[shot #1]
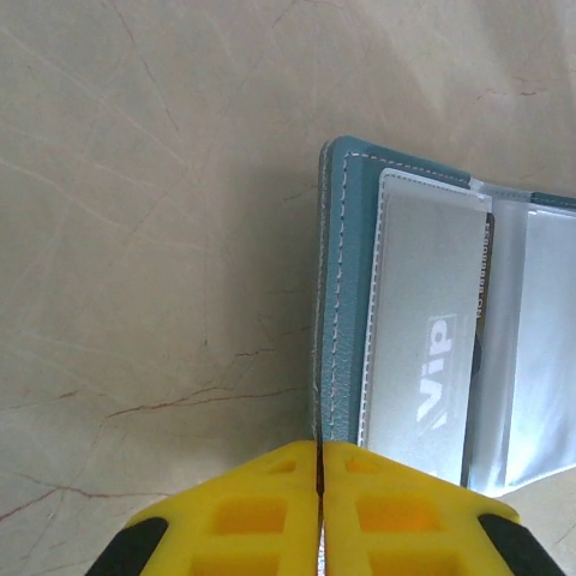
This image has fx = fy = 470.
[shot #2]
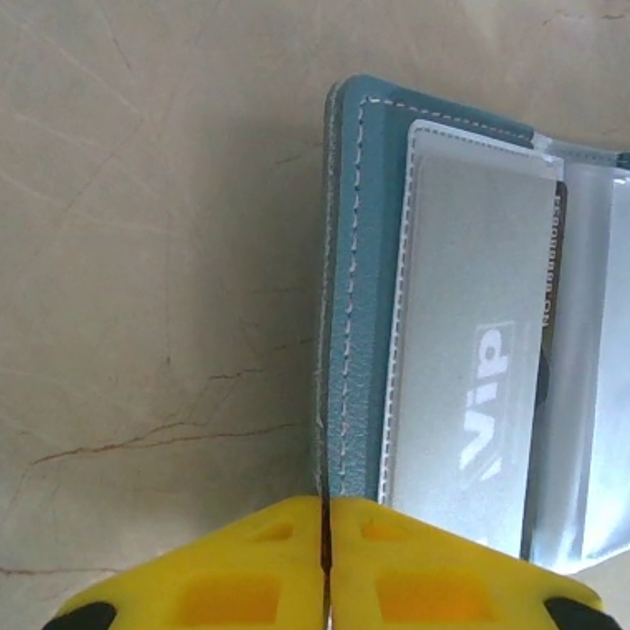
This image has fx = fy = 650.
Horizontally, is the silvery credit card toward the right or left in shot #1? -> right
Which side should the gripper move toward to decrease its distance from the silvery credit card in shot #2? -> right
